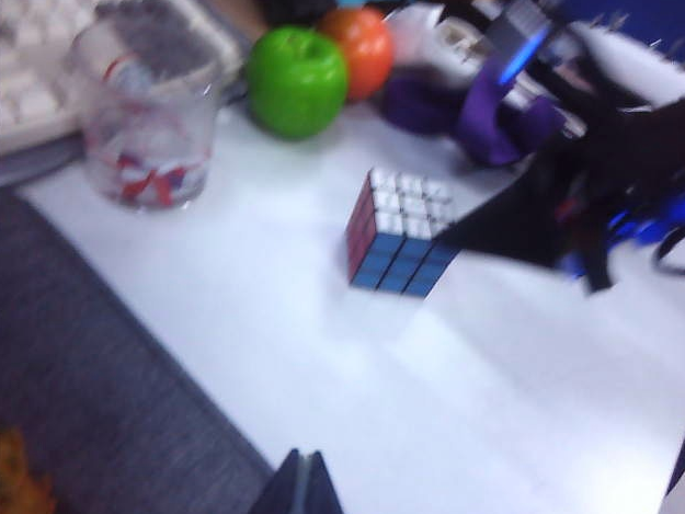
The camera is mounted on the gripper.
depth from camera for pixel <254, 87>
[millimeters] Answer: 370
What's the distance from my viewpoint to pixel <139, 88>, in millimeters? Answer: 278
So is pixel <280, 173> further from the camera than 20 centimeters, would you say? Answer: yes
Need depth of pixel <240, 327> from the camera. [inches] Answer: 11.2
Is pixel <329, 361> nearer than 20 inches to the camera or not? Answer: yes
